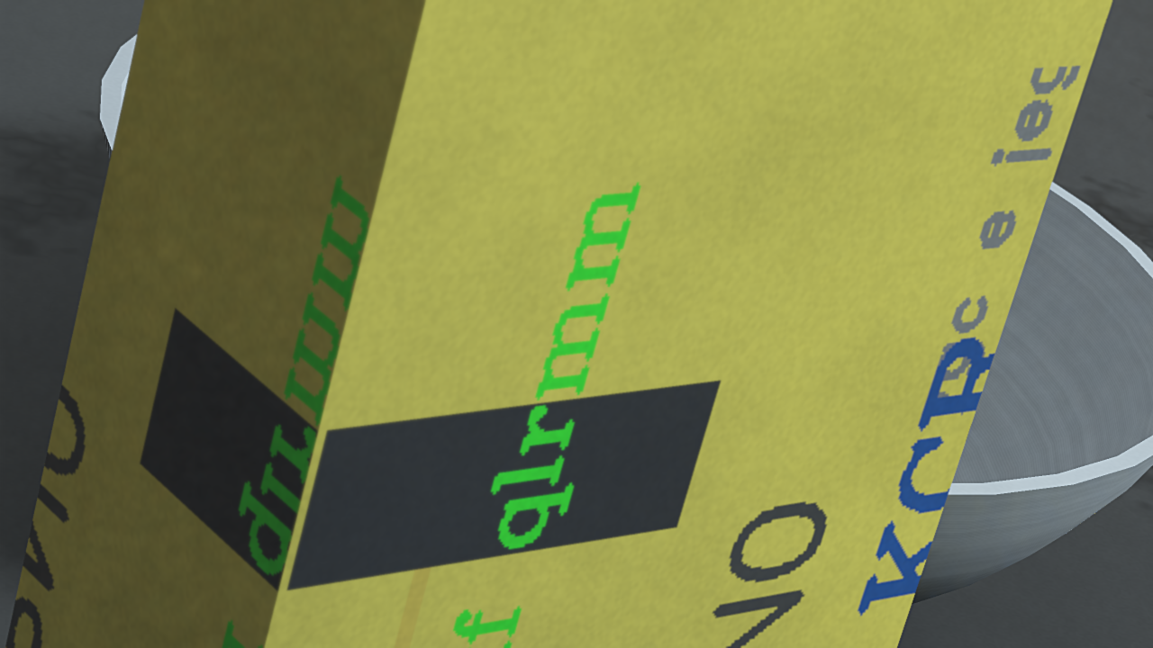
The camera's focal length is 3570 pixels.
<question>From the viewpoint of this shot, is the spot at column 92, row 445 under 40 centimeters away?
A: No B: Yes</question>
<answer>B: Yes</answer>
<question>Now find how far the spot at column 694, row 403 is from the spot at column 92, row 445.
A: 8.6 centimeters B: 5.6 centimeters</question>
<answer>B: 5.6 centimeters</answer>
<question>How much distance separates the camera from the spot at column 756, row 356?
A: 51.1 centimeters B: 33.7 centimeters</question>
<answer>B: 33.7 centimeters</answer>
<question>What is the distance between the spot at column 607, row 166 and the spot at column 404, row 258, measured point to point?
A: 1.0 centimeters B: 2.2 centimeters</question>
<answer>B: 2.2 centimeters</answer>
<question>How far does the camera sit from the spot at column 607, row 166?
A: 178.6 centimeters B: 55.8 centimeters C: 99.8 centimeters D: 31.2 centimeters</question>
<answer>D: 31.2 centimeters</answer>
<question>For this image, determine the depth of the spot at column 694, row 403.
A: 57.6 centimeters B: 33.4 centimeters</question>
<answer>B: 33.4 centimeters</answer>
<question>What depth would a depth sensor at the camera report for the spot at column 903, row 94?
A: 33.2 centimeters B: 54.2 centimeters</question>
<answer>A: 33.2 centimeters</answer>
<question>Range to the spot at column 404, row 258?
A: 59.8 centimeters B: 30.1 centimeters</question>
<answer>B: 30.1 centimeters</answer>
